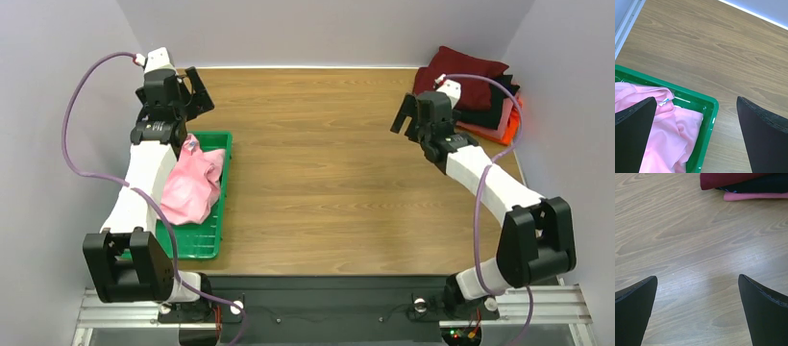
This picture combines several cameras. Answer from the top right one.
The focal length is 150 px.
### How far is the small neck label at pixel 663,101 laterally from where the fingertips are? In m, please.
Something like 0.075 meters left.

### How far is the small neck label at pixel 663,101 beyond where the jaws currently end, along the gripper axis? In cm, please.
8.8 centimeters or so.

